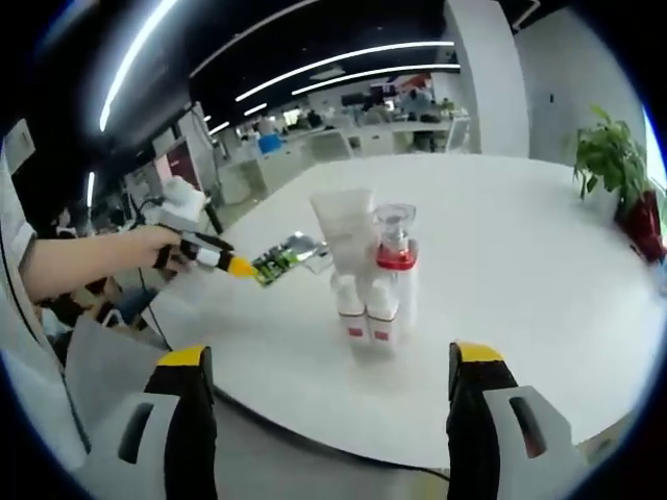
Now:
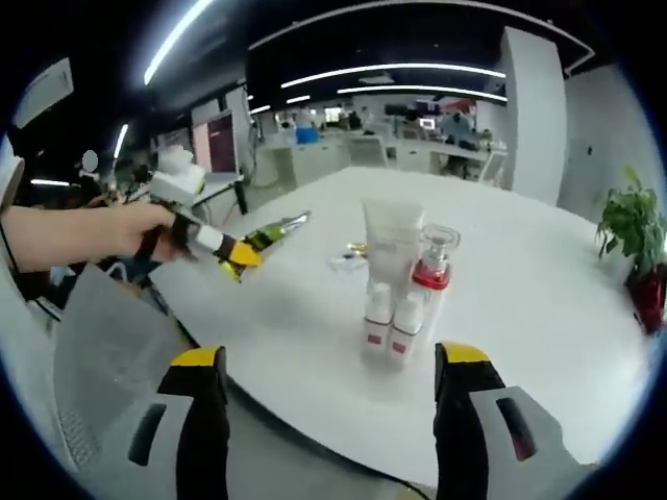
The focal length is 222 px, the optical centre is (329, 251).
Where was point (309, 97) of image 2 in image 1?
[265, 105]
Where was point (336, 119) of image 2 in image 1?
[294, 121]
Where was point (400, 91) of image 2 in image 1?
[353, 80]
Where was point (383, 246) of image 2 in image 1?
[339, 237]
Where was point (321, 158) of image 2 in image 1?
[287, 163]
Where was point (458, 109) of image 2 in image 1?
[413, 86]
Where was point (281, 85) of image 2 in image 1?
[236, 99]
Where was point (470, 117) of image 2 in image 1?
[427, 90]
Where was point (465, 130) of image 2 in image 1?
[424, 104]
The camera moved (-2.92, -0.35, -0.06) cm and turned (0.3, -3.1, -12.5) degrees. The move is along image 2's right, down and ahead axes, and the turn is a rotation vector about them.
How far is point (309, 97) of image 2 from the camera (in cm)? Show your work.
Same point in image 1: (265, 105)
Lens distortion: too large to triangulate
Depth ≈ 429.9 cm
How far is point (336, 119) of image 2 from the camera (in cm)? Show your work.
Same point in image 1: (294, 121)
Lens distortion: too large to triangulate
Depth ≈ 453.0 cm
